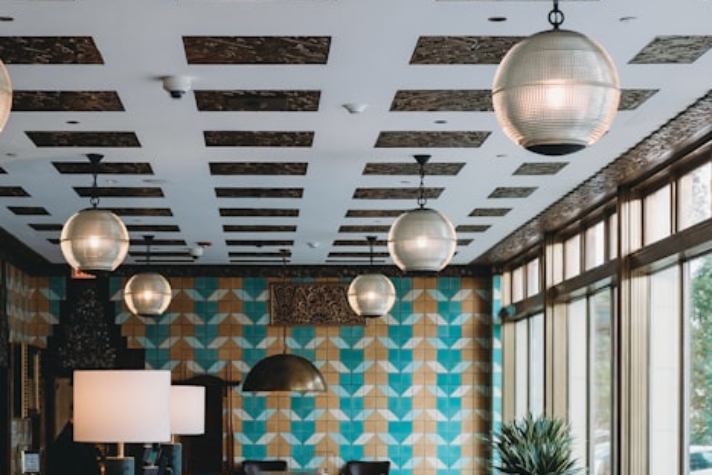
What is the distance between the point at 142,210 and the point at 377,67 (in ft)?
20.5

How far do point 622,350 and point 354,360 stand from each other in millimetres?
7691

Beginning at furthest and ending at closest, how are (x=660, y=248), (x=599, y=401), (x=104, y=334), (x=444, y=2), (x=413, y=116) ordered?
(x=104, y=334) → (x=599, y=401) → (x=660, y=248) → (x=413, y=116) → (x=444, y=2)

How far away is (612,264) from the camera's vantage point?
42.4ft

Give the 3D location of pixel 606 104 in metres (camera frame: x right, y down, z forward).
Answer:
(0.91, -0.49, 5.40)

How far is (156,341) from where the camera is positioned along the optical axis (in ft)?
63.9

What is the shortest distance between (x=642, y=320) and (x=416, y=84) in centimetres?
446

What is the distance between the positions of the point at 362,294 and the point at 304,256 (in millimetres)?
4387

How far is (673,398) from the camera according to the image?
1147cm

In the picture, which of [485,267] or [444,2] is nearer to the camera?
[444,2]

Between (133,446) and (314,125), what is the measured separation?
4130mm

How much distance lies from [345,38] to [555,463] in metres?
6.71

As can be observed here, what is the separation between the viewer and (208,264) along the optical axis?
19149 mm

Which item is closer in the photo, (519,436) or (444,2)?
(444,2)

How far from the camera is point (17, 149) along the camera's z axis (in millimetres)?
10509

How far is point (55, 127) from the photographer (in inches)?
383

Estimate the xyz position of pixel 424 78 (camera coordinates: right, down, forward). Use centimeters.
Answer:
(40, -93, 854)

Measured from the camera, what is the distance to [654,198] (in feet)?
39.1

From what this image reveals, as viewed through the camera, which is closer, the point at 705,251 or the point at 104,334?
the point at 705,251

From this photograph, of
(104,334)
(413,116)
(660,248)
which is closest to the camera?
(413,116)

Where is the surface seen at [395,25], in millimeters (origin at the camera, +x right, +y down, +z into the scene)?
(195, -1067, 7325)

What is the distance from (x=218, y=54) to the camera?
7.83m

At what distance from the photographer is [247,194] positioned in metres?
12.9
